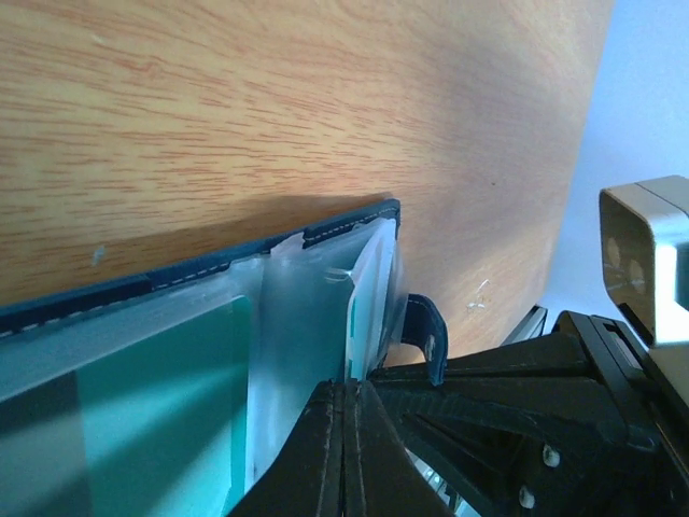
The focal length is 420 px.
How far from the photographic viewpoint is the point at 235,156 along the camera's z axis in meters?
0.092

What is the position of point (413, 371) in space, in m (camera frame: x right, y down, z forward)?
(0.026, 0.041, 0.148)

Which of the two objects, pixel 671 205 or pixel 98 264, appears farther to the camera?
pixel 671 205

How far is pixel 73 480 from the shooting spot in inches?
2.61

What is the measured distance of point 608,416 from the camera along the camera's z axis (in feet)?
0.399

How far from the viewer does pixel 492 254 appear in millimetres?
303

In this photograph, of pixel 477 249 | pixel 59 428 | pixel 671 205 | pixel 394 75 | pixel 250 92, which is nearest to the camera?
pixel 59 428

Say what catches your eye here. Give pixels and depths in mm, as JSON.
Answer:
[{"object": "teal card", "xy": [172, 399], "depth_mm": 81}]

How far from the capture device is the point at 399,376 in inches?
5.74

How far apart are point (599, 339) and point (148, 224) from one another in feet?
0.526

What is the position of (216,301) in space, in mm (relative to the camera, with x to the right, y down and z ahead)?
(-26, 9, 87)

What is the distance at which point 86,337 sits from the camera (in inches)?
2.66

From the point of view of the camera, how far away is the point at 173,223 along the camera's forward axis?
8.3 cm

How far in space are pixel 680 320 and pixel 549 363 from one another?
0.149 ft

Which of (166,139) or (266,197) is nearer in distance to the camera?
(166,139)

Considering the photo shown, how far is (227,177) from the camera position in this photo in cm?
9.2

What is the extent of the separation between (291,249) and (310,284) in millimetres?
12

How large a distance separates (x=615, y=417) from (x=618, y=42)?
613mm
